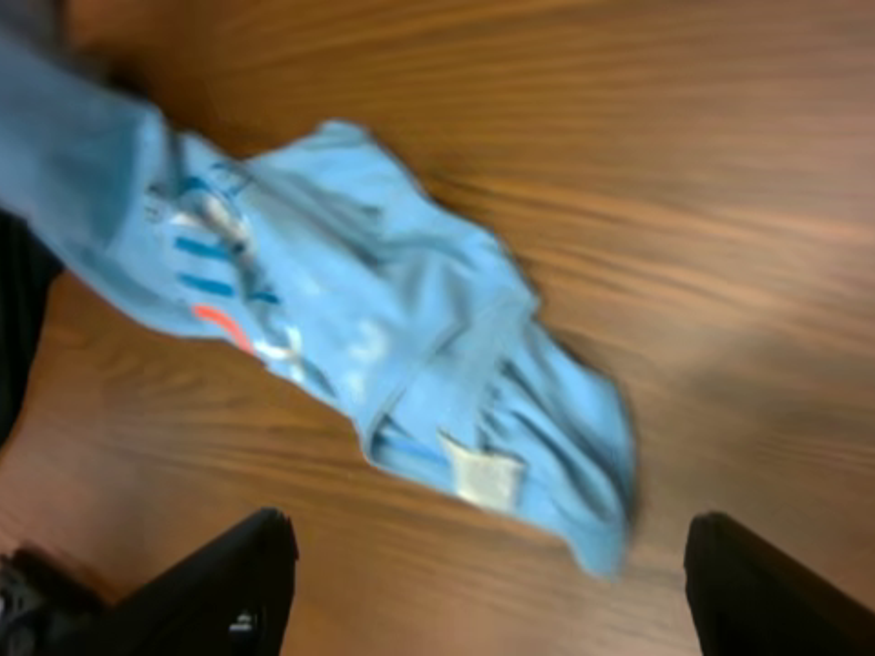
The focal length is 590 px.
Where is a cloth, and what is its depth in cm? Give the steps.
Pixel: (288, 254)
Edges: (231, 341), (360, 129)
Size in the image = √((360 - 231)² + (341 - 129)²) = 248 px
True size ≈ 14.9 cm
Depth = focal length × true size / size in the image = 590 × 14.9 / 248 = 35.4 cm
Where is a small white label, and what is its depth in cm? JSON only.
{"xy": [487, 472], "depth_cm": 30.1}
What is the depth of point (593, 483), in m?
0.28
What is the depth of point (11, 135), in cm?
31.8
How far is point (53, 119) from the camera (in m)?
0.33
